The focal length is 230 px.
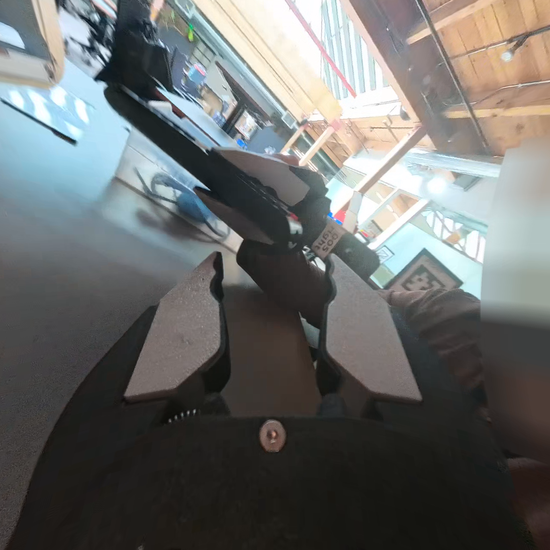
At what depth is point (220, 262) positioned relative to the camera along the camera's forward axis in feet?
0.42

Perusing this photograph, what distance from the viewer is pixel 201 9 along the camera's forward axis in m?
4.84

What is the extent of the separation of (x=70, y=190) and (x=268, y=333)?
0.28 meters

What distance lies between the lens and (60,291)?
169 millimetres

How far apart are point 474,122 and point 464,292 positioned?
418.1 cm

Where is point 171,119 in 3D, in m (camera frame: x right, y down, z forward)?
(-0.067, -0.100, 0.149)

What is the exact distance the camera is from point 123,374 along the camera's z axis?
66 millimetres

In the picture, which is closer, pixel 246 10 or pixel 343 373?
pixel 343 373

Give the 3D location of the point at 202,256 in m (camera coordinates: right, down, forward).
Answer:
(-0.108, -0.028, 0.344)

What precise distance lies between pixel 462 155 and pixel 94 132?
490.1 cm

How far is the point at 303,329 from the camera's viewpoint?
0.41 meters

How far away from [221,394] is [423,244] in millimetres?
5212

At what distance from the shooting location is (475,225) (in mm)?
3831

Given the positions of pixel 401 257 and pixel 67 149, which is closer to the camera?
pixel 67 149

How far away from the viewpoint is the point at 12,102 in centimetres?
28.3

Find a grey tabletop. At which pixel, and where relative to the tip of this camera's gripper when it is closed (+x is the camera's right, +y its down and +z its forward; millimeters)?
[59,267], offset (-169, 9, 29)

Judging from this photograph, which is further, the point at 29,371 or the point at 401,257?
the point at 401,257

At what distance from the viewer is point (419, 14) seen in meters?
3.07
